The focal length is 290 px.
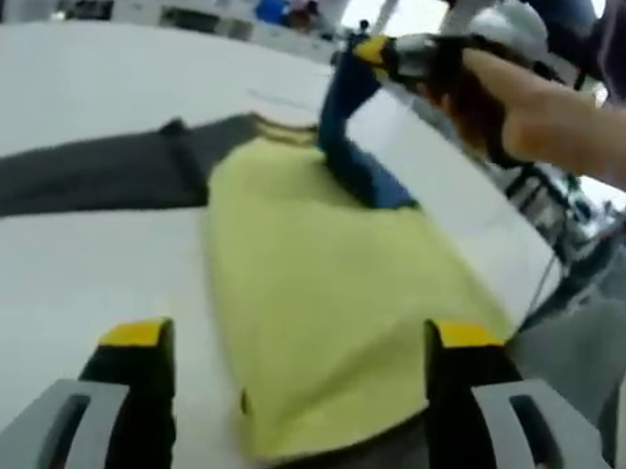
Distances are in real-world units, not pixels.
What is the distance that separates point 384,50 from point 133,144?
28.7 cm

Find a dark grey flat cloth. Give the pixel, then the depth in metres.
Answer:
[65,177], 0.203 metres

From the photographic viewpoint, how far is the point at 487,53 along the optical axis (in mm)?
172

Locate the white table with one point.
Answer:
(24, 305)

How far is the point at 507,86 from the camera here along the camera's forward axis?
15.7cm

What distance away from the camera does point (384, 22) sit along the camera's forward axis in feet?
16.827

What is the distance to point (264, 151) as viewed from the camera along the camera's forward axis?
373 mm

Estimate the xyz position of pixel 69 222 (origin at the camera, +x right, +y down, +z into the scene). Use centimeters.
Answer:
(-20.0, -0.3, 18.2)

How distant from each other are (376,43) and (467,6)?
482.1 cm

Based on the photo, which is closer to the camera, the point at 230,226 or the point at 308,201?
the point at 230,226

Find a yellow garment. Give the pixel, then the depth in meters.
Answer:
(328, 277), 0.257 meters

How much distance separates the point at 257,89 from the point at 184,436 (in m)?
0.609

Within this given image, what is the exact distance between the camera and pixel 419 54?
202mm

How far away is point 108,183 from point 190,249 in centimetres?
10.9

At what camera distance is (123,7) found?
52.07 inches

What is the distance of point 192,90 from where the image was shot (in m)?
0.444

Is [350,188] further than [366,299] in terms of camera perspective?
Yes

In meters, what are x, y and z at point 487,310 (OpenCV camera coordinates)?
(0.218, 0.101, 0.316)

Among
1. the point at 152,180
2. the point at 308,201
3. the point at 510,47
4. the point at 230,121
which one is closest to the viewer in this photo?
the point at 510,47

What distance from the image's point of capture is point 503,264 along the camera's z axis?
0.433 meters
